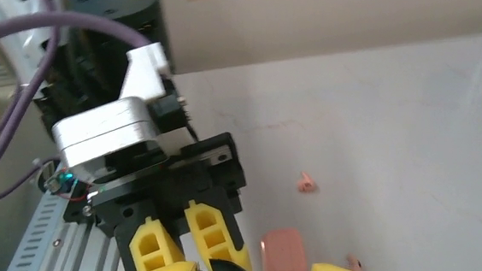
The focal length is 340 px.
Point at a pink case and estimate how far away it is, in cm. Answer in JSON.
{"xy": [283, 252], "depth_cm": 34.6}
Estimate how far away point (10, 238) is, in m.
0.425
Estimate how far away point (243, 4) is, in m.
0.651
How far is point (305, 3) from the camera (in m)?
0.659
